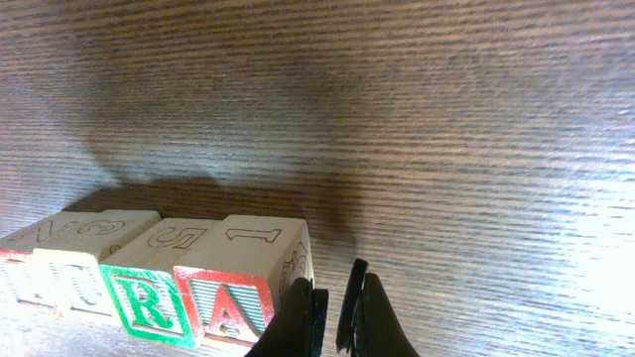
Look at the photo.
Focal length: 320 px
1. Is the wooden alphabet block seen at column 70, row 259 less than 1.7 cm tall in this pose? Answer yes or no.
no
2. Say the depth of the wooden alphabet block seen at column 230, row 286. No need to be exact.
~9 cm
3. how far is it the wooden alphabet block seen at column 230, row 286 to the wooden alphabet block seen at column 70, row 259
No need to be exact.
~6 cm
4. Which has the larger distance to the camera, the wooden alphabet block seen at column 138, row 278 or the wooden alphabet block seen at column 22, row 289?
the wooden alphabet block seen at column 22, row 289
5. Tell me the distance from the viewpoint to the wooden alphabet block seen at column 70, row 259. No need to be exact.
~11 cm
